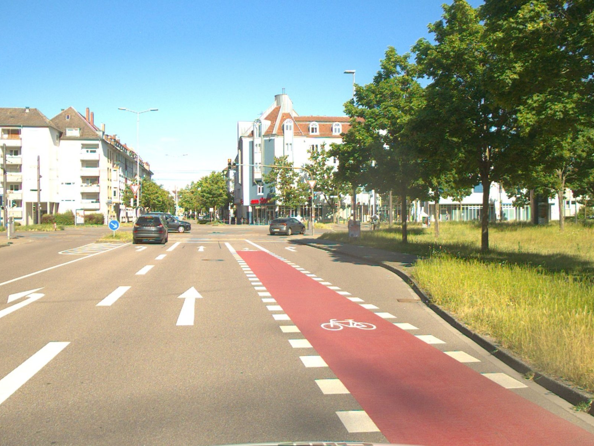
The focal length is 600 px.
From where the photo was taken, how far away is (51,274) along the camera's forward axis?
55.1 feet

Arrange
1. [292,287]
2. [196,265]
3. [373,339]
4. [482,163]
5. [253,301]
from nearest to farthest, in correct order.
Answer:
[373,339] → [253,301] → [292,287] → [196,265] → [482,163]

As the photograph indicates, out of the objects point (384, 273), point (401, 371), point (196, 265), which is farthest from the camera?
point (196, 265)

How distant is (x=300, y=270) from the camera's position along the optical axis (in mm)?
18693

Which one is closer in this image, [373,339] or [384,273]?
[373,339]

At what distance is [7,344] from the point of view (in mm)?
7560

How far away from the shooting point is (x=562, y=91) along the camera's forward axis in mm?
16215

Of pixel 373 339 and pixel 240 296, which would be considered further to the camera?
pixel 240 296

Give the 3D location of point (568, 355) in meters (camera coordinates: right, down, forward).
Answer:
(2.70, 1.26, 5.97)

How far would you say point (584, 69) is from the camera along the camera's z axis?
13.9 m

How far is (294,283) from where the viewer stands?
15049 millimetres

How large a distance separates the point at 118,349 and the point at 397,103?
75.0 feet

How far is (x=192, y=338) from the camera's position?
7917 mm

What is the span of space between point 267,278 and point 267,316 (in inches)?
254

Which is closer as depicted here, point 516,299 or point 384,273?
point 516,299

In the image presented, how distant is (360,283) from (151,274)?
19.5 ft

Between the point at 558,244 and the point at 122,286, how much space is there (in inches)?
777

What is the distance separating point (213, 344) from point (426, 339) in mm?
2823

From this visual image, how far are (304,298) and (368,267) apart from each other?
328 inches

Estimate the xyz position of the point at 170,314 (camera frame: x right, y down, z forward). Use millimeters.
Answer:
(-2071, 1437, 9856)

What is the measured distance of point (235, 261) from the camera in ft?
72.9

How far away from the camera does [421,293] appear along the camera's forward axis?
12737mm

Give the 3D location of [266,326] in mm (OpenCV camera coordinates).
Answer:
(-460, 1459, 8925)
